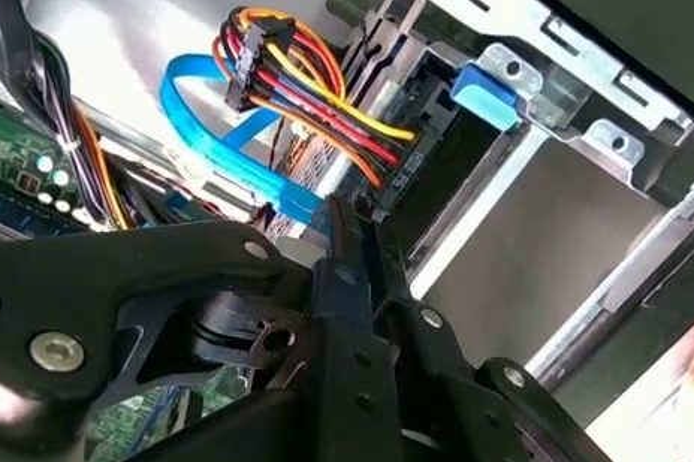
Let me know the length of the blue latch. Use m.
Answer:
0.018 metres
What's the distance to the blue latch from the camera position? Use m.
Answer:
0.142 metres
